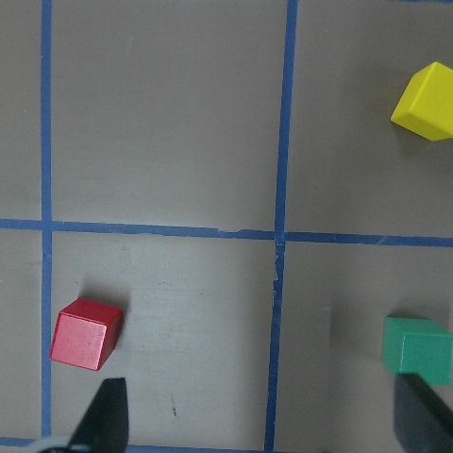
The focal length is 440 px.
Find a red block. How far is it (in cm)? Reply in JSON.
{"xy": [87, 327], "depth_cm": 40.9}
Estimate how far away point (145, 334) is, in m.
0.46
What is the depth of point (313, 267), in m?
0.45
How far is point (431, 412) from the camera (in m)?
0.12
